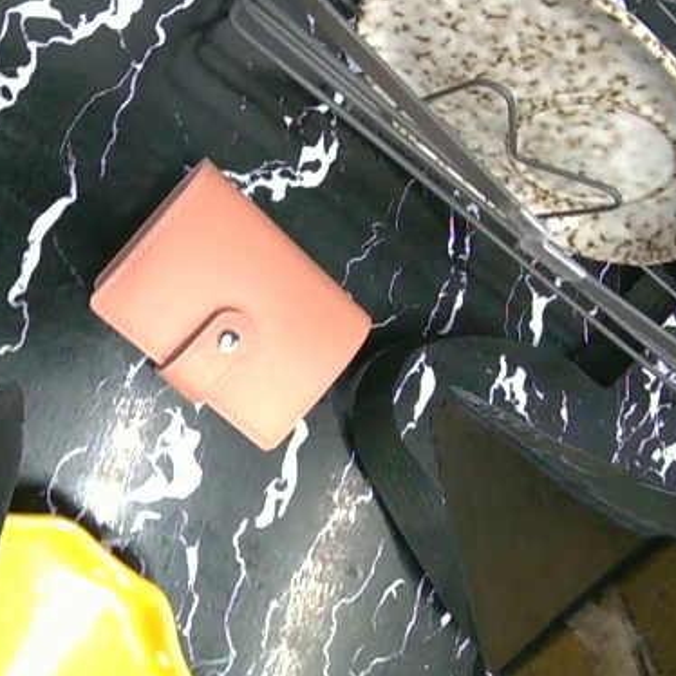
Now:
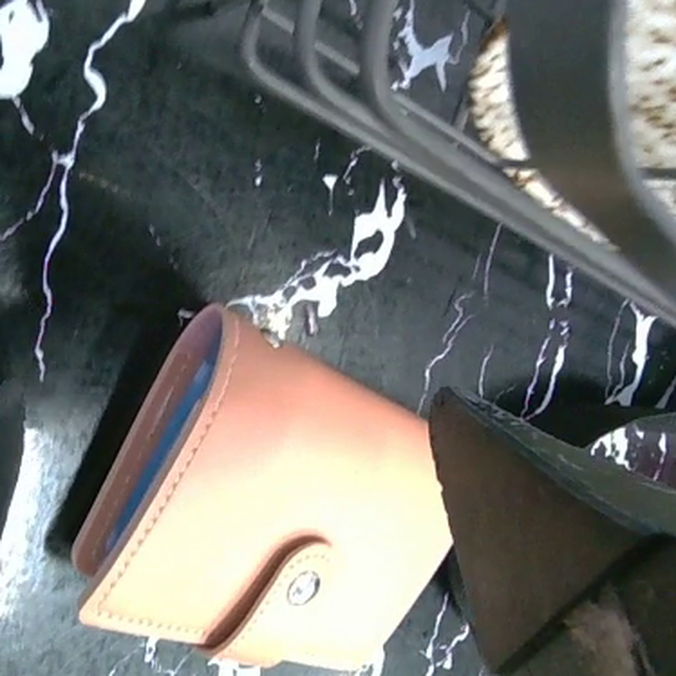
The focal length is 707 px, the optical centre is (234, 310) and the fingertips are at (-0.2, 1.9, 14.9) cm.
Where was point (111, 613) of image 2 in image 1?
[107, 311]
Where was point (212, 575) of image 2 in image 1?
[170, 309]
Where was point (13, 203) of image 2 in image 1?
[107, 79]
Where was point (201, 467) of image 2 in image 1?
[173, 235]
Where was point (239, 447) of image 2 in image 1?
[197, 234]
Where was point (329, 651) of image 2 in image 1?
[246, 414]
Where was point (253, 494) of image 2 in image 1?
[203, 266]
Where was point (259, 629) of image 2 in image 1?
[196, 359]
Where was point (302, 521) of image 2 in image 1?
[233, 299]
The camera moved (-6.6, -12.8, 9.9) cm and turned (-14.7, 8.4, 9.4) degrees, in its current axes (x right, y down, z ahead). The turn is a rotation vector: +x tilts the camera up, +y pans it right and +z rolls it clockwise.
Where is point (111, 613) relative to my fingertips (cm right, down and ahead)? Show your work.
In image 1: (107, 311)
Lens distortion: small
With the camera's turn undone = (107, 311) rotated by (14.7, -8.4, -9.4) degrees = (-23, 154)
Disparity in y = 154 − 613 = -459 px
Pixels from centre = 154 − 310 = -156 px
Depth = (focal length × move down − pixels from centre × move ahead) ÷ disparity = (707 × (-12.8) − (-156) × 9.9) ÷ (-459) = (-9049.6 − (-1544.4)) ÷ (-459) = -7505.2 ÷ (-459) = 16.4 cm
Right of the camera = (x − centre x) × depth ÷ focal length = (111 − 234) × 16.4 ÷ 707 = -2.9 cm
Down from the camera = (y − centre y) × depth ÷ focal length = (613 − 310) × 16.4 ÷ 707 = 7.0 cm
Offset = (right, down, depth) − fingertips = (-2.9, 7.0, 16.4) − (-0.2, 1.9, 14.9) = (-2.7, 5.1, 1.5) cm
Is that point where the fingertips would close? no
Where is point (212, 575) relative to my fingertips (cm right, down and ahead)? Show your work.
In image 1: (170, 309)
Lens distortion: small
With the camera's turn undone = (170, 309) rotated by (14.7, -8.4, -9.4) degrees = (45, 142)
Disparity in y = 142 − 575 = -433 px
Pixels from centre = 142 − 310 = -168 px
Depth = (focal length × move down − pixels from centre × move ahead) ÷ disparity = (707 × (-12.8) − (-168) × 9.9) ÷ (-433) = (-9049.6 − (-1663.2)) ÷ (-433) = -7386.4 ÷ (-433) = 17.1 cm
Right of the camera = (x − centre x) × depth ÷ focal length = (212 − 234) × 17.1 ÷ 707 = -0.5 cm
Down from the camera = (y − centre y) × depth ÷ focal length = (575 − 310) × 17.1 ÷ 707 = 6.4 cm
Offset = (right, down, depth) − fingertips = (-0.5, 6.4, 17.1) − (-0.2, 1.9, 14.9) = (-0.3, 4.5, 2.2) cm
Is that point where the fingertips would close? no
